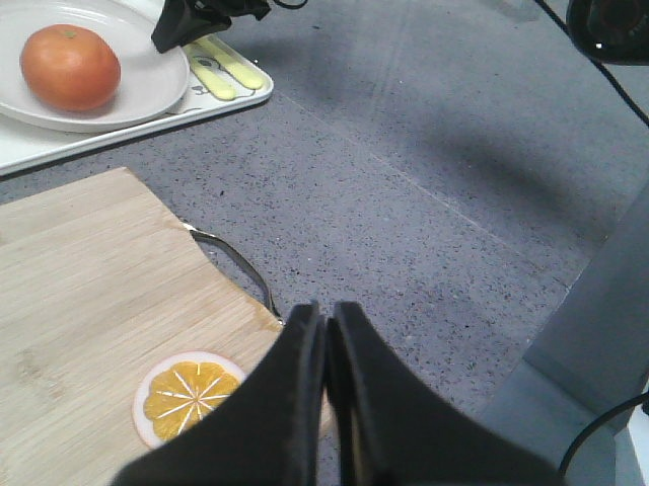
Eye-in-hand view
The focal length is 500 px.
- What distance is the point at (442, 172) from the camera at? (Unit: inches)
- 19.0 inches.
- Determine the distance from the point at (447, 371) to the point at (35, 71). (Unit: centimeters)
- 36.6 centimeters.
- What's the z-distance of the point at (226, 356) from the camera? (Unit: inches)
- 10.8 inches.
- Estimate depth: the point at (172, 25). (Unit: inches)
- 19.1 inches.
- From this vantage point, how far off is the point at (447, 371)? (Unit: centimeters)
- 31.7 centimeters.
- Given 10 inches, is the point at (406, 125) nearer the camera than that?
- Nope.
